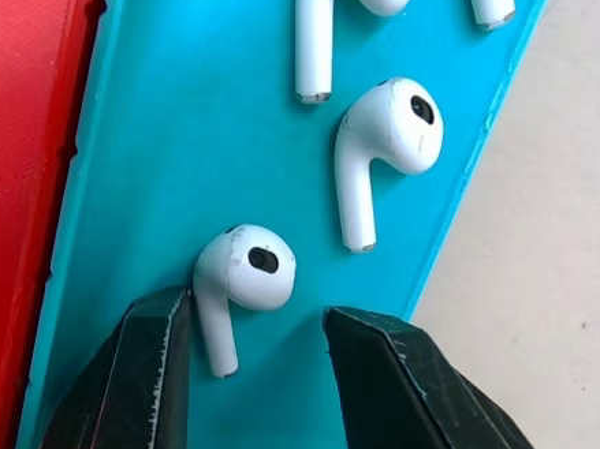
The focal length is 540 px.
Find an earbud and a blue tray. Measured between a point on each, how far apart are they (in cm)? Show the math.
Earbud: pixel (238, 284), depth ≈ 8.8 cm
Blue tray: pixel (192, 124), depth ≈ 8.6 cm
Gap in the image plane ≈ 2.6 cm
Depth gap = 8.8 − 8.6 = 0.2 cm
Total distance = √(gap in the image plane² + depth gap²) = √(2.6² + 0.2²) = 2.6 cm
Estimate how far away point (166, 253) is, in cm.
9.4
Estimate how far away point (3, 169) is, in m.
0.077
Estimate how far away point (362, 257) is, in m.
0.100
